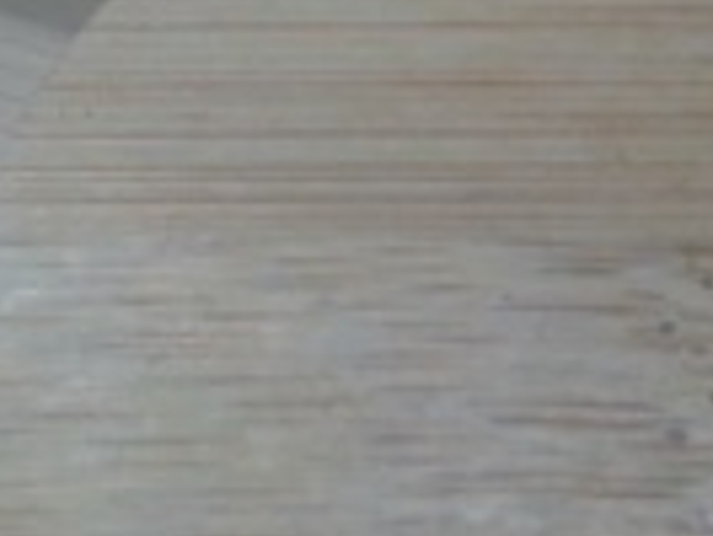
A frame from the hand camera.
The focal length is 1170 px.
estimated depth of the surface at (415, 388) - 0.050 meters
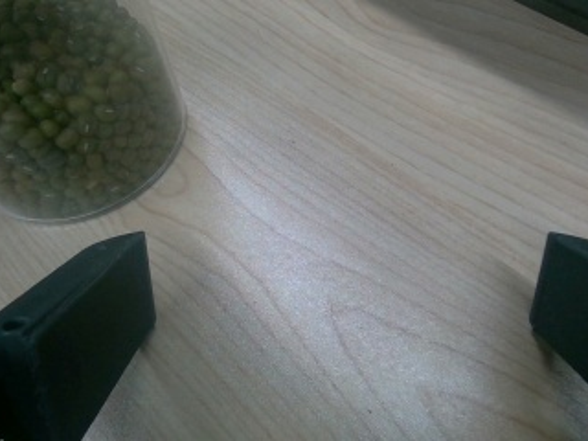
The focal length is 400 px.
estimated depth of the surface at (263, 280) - 0.086 meters
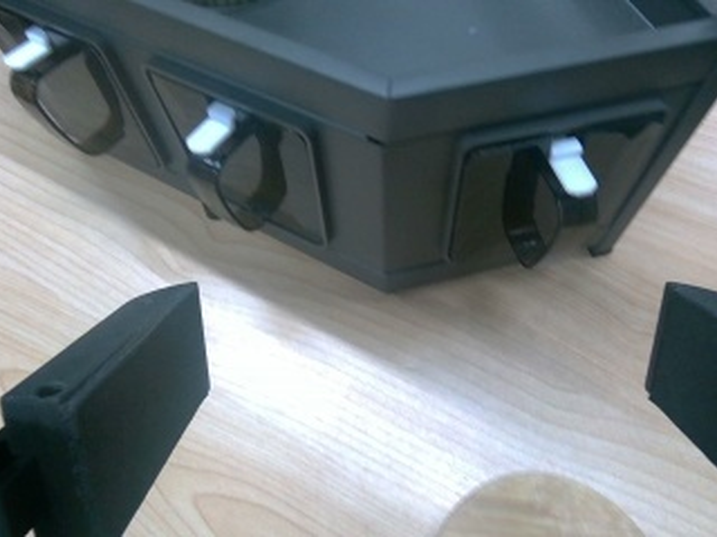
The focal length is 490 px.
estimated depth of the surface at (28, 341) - 0.257 meters
